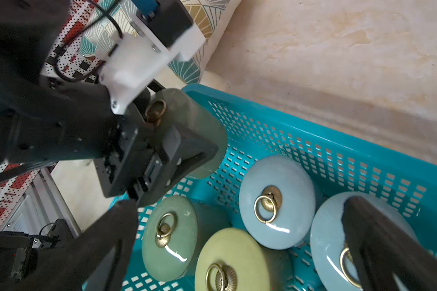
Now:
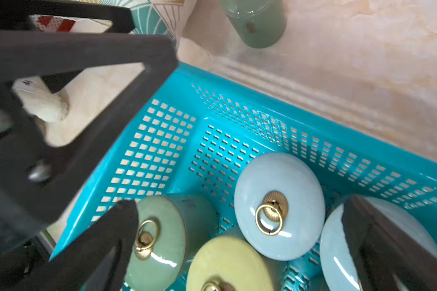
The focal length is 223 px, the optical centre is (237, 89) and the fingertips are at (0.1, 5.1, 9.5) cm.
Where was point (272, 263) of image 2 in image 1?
[268, 251]
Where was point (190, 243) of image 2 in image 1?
[201, 236]
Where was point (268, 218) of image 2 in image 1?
[265, 208]
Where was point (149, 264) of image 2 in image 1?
[164, 254]
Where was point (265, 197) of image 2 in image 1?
[263, 190]
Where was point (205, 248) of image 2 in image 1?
[212, 238]
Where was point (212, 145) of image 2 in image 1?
[228, 161]
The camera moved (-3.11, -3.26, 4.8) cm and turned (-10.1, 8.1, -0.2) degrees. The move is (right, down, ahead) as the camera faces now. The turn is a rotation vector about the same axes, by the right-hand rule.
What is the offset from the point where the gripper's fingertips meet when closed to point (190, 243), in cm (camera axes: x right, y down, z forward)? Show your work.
Same point in image 1: (201, 236)
Lens distortion: small
With the camera's turn undone = (201, 236) rotated by (10.1, -8.1, 0.2) degrees = (172, 188)
Shift in y = 188 - 243 = -55 px
Pixels from centre = 188 - 89 = 99 px
Depth = (focal length * move down - pixels from centre * move ahead) / shift = (223 * (-3.26) - 99 * 4.8) / (-55) = (-726.98 - 475.2) / (-55) = -1202.18 / (-55) = 21.9 cm
Right of the camera: about -4.6 cm
Down from the camera: about 14.1 cm
Offset = (right, down, depth) - fingertips = (-4.6, 14.1, 21.9) - (0.1, 5.1, 9.5) = (-4.7, 9.0, 12.4) cm
Is that point where the fingertips would close? no
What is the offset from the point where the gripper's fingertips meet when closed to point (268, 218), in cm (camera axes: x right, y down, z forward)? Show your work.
Same point in image 1: (265, 208)
Lens distortion: small
With the camera's turn undone = (265, 208) rotated by (10.1, -8.1, 0.2) degrees = (232, 161)
Shift in y = 161 - 218 = -57 px
Pixels from centre = 161 - 89 = 72 px
Depth = (focal length * move down - pixels from centre * move ahead) / shift = (223 * (-3.26) - 72 * 4.8) / (-57) = (-726.98 - 345.6) / (-57) = -1072.58 / (-57) = 18.8 cm
Right of the camera: about 2.7 cm
Down from the camera: about 10.1 cm
Offset = (right, down, depth) - fingertips = (2.7, 10.1, 18.8) - (0.1, 5.1, 9.5) = (2.6, 5.0, 9.3) cm
Is that point where the fingertips would close? no
